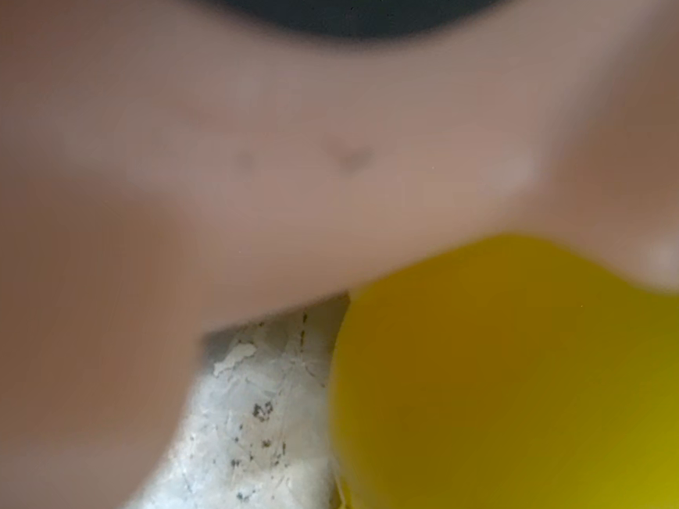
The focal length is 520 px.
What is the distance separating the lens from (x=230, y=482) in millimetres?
130

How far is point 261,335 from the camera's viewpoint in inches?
5.00

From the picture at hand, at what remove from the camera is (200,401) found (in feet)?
0.397

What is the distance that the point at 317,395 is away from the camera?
14.2cm

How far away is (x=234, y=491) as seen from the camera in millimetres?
132

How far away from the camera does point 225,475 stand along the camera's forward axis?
129 millimetres

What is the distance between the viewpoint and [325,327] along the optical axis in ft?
0.451

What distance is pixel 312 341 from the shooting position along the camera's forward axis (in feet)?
0.447
